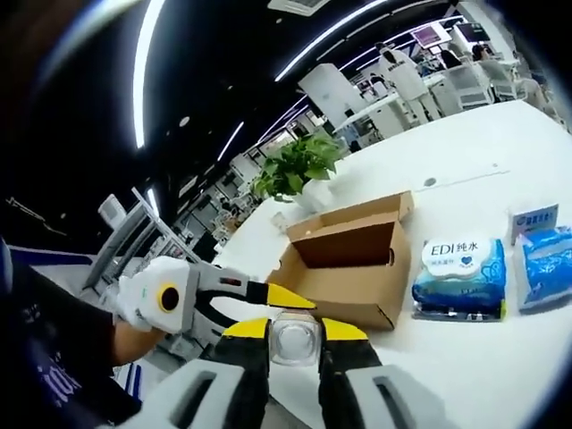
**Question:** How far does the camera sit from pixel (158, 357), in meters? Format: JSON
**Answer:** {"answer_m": 1.477}

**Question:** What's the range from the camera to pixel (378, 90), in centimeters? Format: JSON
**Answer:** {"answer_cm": 356.8}

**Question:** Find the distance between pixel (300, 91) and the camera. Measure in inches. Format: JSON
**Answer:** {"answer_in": 188.7}

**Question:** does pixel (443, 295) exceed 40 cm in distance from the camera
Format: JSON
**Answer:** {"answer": false}

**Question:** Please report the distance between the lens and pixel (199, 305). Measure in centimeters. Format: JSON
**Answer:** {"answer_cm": 18.0}

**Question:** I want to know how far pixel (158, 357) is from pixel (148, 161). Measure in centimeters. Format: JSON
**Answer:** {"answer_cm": 330.3}

